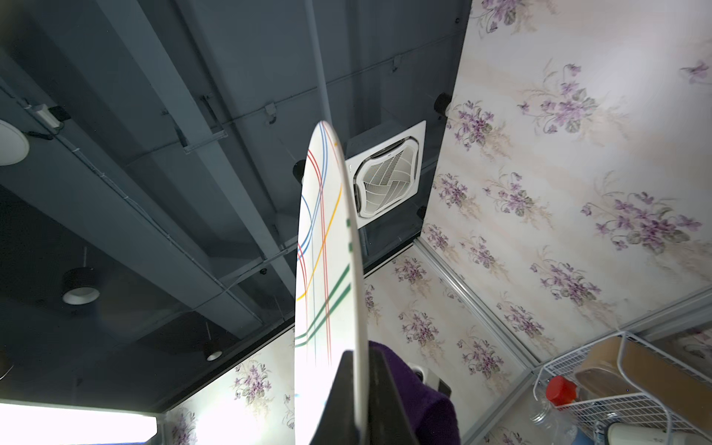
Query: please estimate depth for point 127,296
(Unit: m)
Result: 2.335 m.
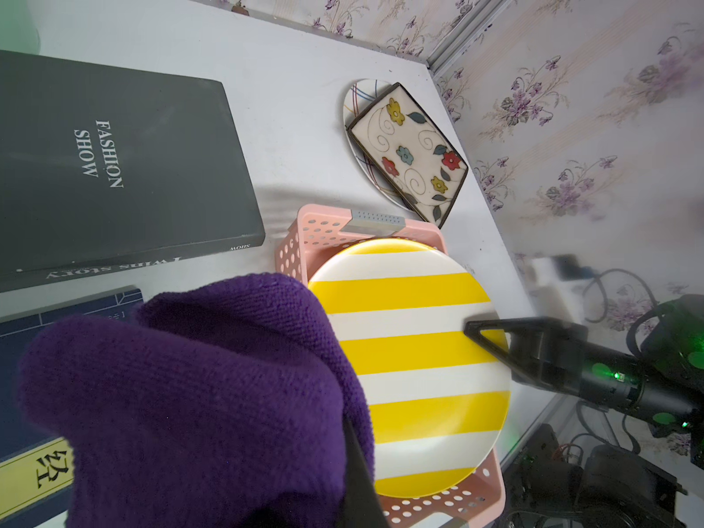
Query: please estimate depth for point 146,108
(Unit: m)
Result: 0.260 m.
